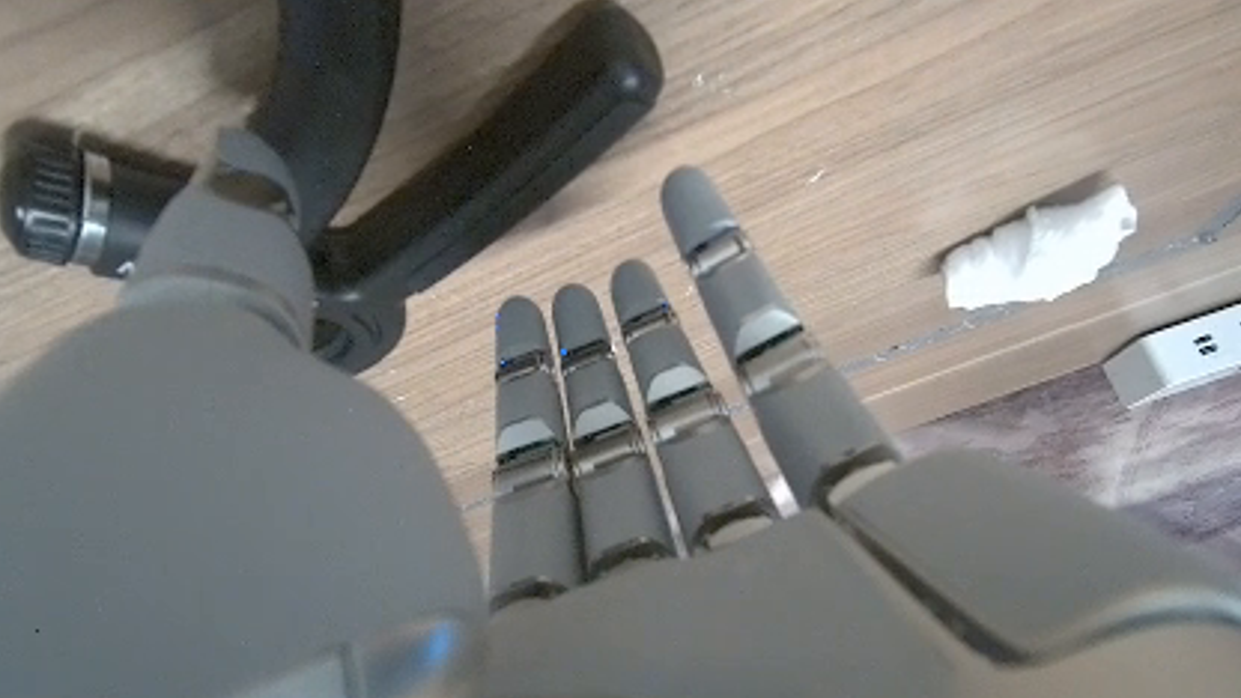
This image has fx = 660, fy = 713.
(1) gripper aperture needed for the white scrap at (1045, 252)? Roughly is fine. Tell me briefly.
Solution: About 3 cm.
